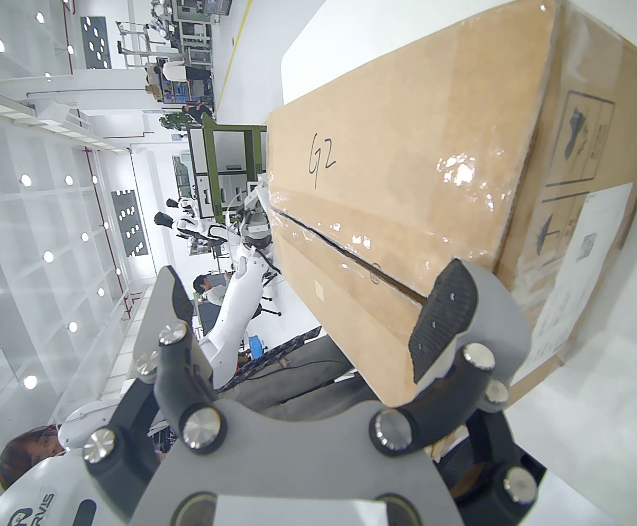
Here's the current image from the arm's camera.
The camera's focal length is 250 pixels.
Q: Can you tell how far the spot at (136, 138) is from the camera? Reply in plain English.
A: It's roughly 538.2 cm from the lens.
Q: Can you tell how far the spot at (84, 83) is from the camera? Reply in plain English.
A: It's roughly 405.3 cm from the lens.
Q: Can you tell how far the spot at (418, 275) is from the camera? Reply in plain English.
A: It's roughly 13.7 cm from the lens.
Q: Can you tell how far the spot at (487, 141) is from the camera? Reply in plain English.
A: It's roughly 9.1 cm from the lens.
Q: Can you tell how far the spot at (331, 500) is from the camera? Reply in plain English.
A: It's roughly 4.7 cm from the lens.
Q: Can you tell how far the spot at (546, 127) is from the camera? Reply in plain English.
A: It's roughly 7.6 cm from the lens.
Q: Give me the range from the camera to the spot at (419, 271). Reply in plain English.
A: The depth is 13.5 cm.
